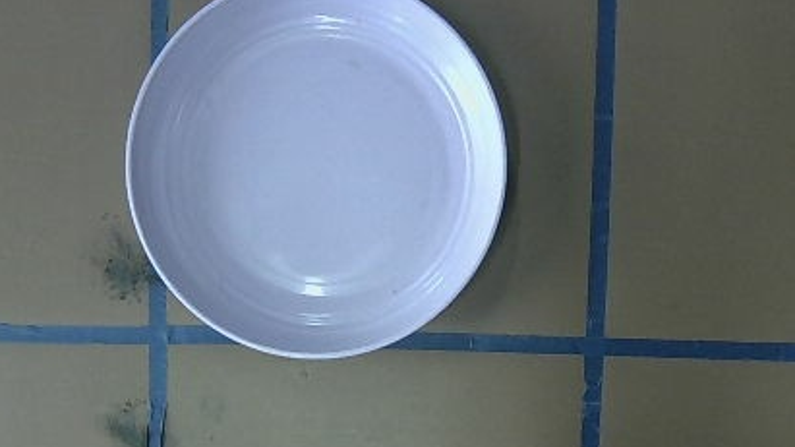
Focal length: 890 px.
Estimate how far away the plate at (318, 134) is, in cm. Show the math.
Actual span ≈ 19.7 cm
Edges: (126, 164), (503, 164)
Span in pixels = 503 − 126 = 377 px
Depth = focal length × actual span ÷ span in pixels = 890 × 19.7 ÷ 377 = 46.5 cm
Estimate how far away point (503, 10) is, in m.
0.475
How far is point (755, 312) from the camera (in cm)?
47.5
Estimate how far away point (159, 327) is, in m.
0.498
